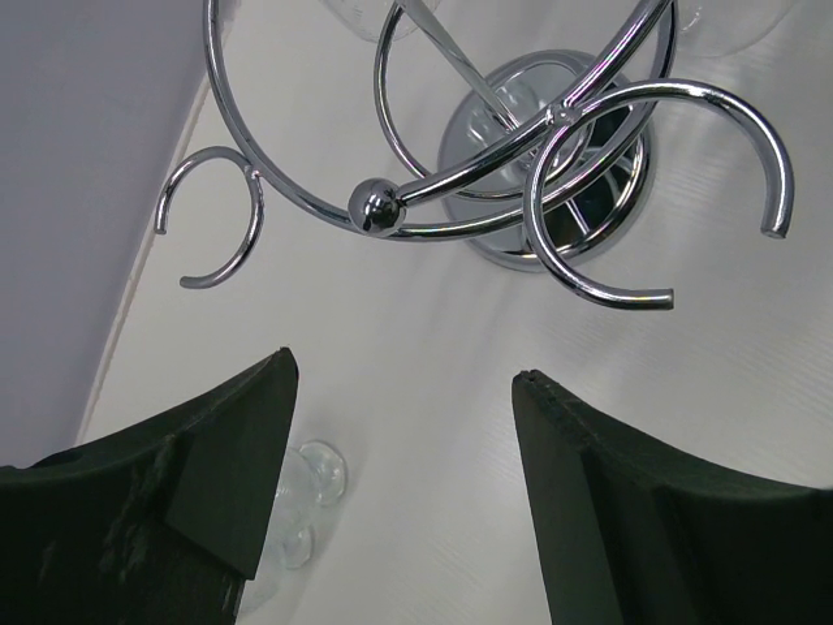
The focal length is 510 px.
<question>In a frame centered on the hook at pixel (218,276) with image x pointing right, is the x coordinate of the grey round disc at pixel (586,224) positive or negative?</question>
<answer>positive</answer>
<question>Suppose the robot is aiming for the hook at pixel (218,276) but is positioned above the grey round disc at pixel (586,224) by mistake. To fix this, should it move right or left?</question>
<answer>left</answer>
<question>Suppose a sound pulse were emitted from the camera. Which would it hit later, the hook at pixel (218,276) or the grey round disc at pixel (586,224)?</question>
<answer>the grey round disc</answer>
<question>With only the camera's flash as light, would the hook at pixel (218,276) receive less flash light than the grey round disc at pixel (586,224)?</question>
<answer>no</answer>
